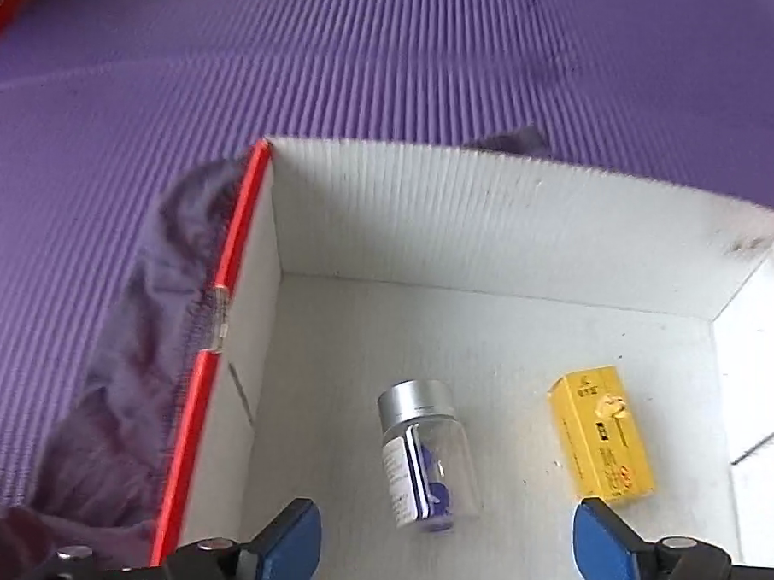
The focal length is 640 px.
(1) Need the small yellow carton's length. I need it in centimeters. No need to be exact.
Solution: about 7 cm
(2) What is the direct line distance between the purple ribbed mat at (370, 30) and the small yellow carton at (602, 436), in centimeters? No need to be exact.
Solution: about 47 cm
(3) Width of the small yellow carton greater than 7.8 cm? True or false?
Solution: false
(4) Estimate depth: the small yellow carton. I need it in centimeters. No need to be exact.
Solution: about 32 cm
